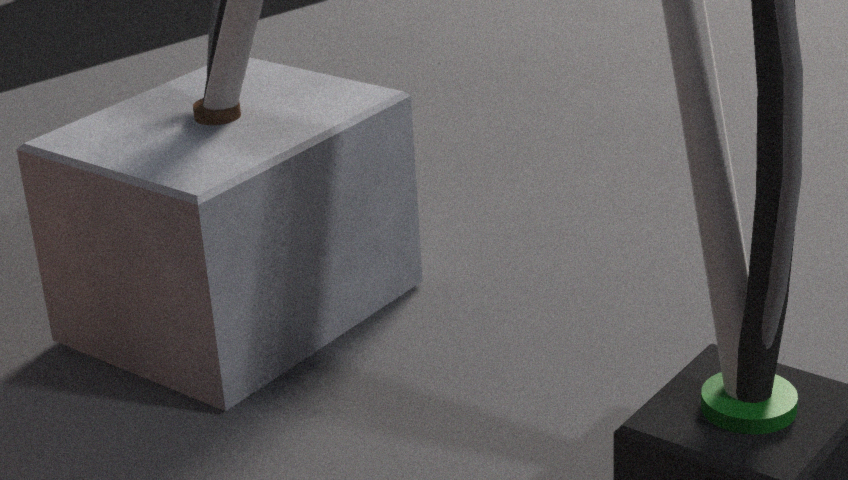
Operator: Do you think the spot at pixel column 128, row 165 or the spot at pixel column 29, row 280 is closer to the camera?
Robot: The spot at pixel column 128, row 165.
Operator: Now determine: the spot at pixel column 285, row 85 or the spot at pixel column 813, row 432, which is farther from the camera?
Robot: The spot at pixel column 285, row 85.
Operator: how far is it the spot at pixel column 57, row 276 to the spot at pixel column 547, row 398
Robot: 18.0 cm.
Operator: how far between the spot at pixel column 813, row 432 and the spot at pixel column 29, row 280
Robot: 32.6 cm.
